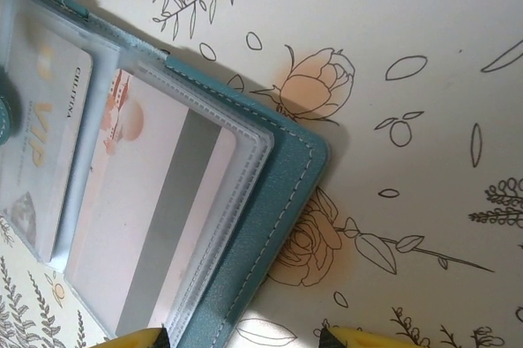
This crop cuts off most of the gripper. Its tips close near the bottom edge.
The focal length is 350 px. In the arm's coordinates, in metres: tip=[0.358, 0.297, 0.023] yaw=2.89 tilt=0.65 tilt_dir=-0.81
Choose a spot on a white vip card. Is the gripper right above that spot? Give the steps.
White vip card: pixel (48, 70)
Going straight down, the gripper lands at: (267, 327)
Gap right in the image ~ -0.082 m
Gap up in the image ~ 0.084 m
Image right, in the arm's axes = (cos(yaw), sin(yaw)) = (cos(2.89), sin(2.89)) = (-0.969, 0.249)
Image up, in the arm's axes = (-sin(yaw), cos(yaw)) = (-0.249, -0.969)
Move = gap right * image right + gap up * image up = -0.082 * (-0.969, 0.249) + 0.084 * (-0.249, -0.969) = (0.059, -0.102) m
Goal = tip + move = (0.358, 0.297) + (0.059, -0.102) = (0.417, 0.195) m
Distance to move = sqrt(0.059**2 + (-0.102)**2) = 0.118 m
Lined up (within 0.02 m)? 0.118 >= 0.02, so no
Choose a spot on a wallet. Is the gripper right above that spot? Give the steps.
Wallet: pixel (144, 178)
Going straight down, the gripper lands at: (267, 327)
Gap right in the image ~ -0.036 m
Gap up in the image ~ 0.044 m
Image right, in the arm's axes = (cos(yaw), sin(yaw)) = (cos(2.89), sin(2.89)) = (-0.969, 0.249)
Image up, in the arm's axes = (-sin(yaw), cos(yaw)) = (-0.249, -0.969)
Move = gap right * image right + gap up * image up = -0.036 * (-0.969, 0.249) + 0.044 * (-0.249, -0.969) = (0.024, -0.052) m
Goal = tip + move = (0.358, 0.297) + (0.024, -0.052) = (0.382, 0.245) m
Distance to move = sqrt(0.024**2 + (-0.052)**2) = 0.057 m
Lined up (within 0.02 m)? 0.057 >= 0.02, so no
